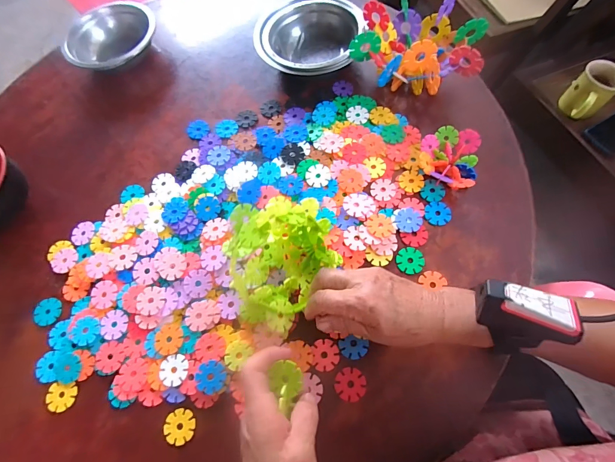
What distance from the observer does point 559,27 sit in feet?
2.384

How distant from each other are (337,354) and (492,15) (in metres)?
0.909

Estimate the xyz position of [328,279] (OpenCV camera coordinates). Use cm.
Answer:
(2.0, 4.5, 31.4)

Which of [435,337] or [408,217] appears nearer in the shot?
[435,337]

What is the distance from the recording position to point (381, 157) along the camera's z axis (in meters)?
0.441

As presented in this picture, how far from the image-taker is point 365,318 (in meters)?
0.289

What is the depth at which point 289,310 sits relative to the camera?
13.40 inches

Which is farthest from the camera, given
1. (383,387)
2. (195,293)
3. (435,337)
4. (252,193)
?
(252,193)

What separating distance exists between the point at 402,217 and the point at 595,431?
0.290m

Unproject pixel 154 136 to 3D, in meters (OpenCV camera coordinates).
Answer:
(-0.222, -0.138, 0.492)

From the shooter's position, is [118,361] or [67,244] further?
[67,244]

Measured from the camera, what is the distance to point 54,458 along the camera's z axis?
1.157 feet

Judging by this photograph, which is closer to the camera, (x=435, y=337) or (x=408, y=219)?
(x=435, y=337)

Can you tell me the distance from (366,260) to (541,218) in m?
0.729

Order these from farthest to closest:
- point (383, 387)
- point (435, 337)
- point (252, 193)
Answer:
point (252, 193) > point (383, 387) > point (435, 337)

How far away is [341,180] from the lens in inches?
16.85

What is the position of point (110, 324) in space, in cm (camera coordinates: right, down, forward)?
(-22.1, 10.5, 38.8)

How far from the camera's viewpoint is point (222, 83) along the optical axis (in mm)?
519

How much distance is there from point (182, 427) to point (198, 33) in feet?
1.894

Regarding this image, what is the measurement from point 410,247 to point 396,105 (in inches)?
9.07

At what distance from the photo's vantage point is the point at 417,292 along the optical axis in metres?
0.307

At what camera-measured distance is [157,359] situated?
37.2 centimetres

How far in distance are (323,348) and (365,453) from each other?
10.4cm
